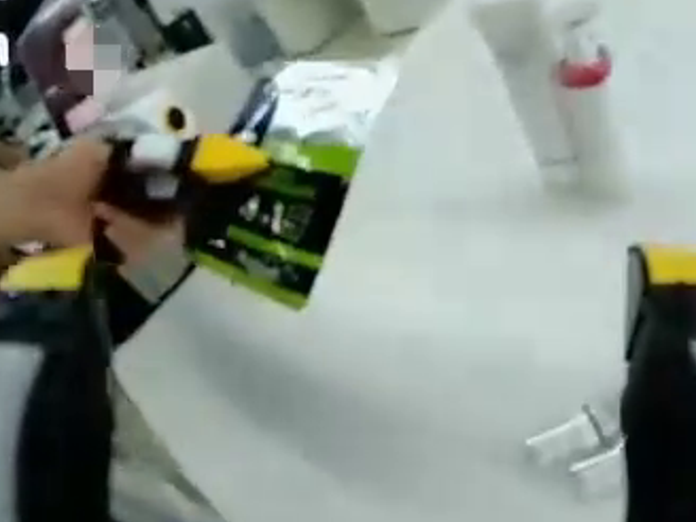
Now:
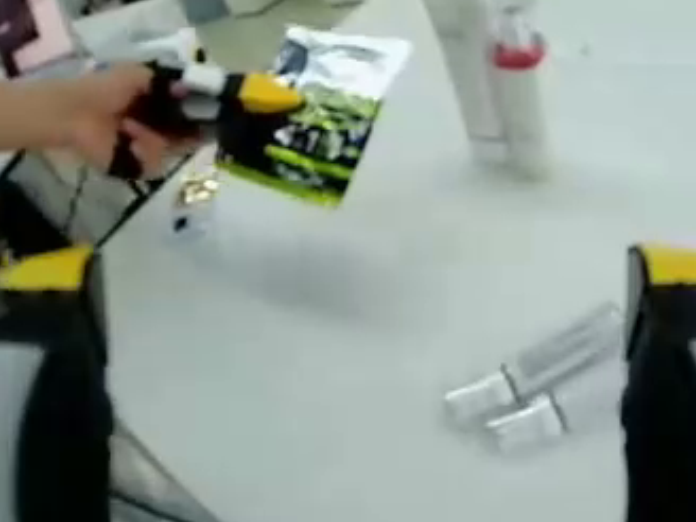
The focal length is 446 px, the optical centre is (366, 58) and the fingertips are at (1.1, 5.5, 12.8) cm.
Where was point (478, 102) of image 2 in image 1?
[546, 125]
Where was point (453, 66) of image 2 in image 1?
[515, 91]
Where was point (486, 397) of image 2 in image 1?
[569, 441]
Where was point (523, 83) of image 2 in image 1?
[592, 100]
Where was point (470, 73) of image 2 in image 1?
[534, 95]
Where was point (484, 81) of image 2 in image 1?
[551, 102]
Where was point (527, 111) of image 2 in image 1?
[597, 128]
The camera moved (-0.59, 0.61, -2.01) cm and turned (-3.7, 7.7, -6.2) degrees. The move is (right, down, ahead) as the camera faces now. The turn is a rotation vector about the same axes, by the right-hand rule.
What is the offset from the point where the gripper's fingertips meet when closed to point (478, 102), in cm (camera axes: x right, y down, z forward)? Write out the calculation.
Same point in image 1: (546, 125)
Lens distortion: small
Without the rotation = (546, 125) rotated by (3.7, -7.7, 6.2) degrees = (472, 109)
Shift in y = 109 - 102 = 7 px, too small to triangulate
Depth by eye: about 37.2 cm
Right of the camera: about 9.6 cm
Down from the camera: about 3.8 cm
Offset = (right, down, depth) - fingertips = (9.6, 3.8, 37.2) - (1.1, 5.5, 12.8) = (8.5, -1.7, 24.4) cm
Between the fingers? no
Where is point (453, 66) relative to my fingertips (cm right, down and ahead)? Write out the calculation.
Same point in image 1: (515, 91)
Lens distortion: small
Without the rotation = (515, 91) rotated by (3.7, -7.7, 6.2) degrees = (448, 74)
Shift in y = 74 - 66 = 8 px, too small to triangulate
Depth by eye: about 36.8 cm
Right of the camera = (x - centre x) * depth / focal length = (453 - 366) * 36.8 / 446 = 7.2 cm
Down from the camera = (y - centre y) * depth / focal length = (66 - 58) * 36.8 / 446 = 0.7 cm
Offset = (right, down, depth) - fingertips = (7.2, 0.7, 36.8) - (1.1, 5.5, 12.8) = (6.1, -4.8, 24.0) cm
Between the fingers? no
